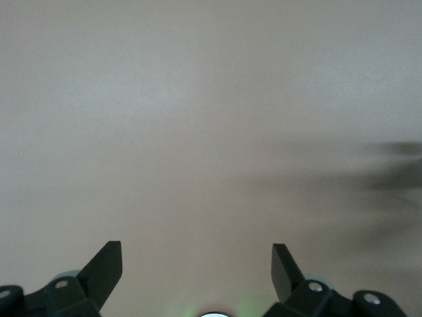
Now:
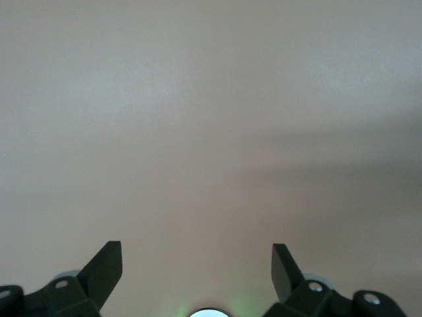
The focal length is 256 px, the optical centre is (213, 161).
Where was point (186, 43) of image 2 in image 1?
[203, 48]
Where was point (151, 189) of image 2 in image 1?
[163, 190]
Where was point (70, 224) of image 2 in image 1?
[81, 222]
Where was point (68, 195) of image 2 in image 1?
[81, 193]
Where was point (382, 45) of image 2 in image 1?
[398, 55]
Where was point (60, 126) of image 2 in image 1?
[77, 126]
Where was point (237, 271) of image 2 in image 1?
[245, 275]
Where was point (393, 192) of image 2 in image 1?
[405, 202]
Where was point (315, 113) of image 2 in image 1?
[328, 120]
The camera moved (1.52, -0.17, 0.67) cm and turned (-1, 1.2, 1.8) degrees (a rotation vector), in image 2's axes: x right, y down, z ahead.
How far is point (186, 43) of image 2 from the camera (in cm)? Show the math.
Match in image 1: (203, 48)
Lens distortion: small
With the camera's turn undone = (203, 48) rotated by (1, -1.2, -1.8) degrees = (194, 43)
Disparity in x = 194 - 186 = 8 px, too small to triangulate
Estimated depth ≈ 56.1 cm
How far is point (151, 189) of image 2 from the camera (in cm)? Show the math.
Match in image 1: (163, 190)
Lens distortion: small
With the camera's turn undone = (163, 190) rotated by (1, -1.2, -1.8) degrees = (158, 187)
Disparity in x = 158 - 151 = 7 px, too small to triangulate
Estimated depth ≈ 62.8 cm
